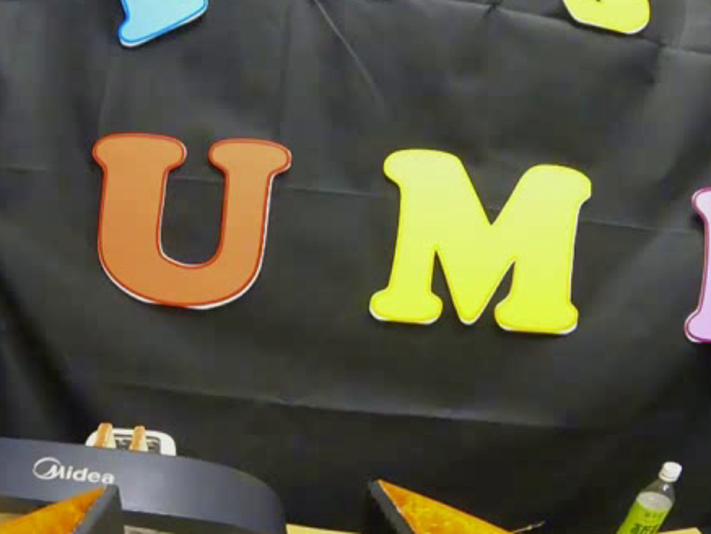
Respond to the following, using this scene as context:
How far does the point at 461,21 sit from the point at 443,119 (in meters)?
0.188

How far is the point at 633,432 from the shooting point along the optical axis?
0.707 m

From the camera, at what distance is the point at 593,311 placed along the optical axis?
0.738 m

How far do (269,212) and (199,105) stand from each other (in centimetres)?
22.7

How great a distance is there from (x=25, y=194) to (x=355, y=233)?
0.537 m

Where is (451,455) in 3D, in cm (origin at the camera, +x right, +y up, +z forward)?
(15.5, -31.8, 73.2)

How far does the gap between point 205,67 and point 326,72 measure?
7.57 inches

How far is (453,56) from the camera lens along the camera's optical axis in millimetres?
726

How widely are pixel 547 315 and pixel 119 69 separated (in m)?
0.810

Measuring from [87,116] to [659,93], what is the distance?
960 millimetres

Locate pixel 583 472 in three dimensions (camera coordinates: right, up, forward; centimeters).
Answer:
(38.0, -36.4, 71.8)

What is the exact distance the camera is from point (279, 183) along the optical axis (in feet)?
2.456

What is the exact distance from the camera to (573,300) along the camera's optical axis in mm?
742

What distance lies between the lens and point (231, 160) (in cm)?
74.4

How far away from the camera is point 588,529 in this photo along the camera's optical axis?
707 mm

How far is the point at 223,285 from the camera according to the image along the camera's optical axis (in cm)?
74.8

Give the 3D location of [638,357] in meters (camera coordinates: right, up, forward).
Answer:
(0.450, -0.155, 0.718)

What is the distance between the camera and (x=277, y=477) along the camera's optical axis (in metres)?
0.722
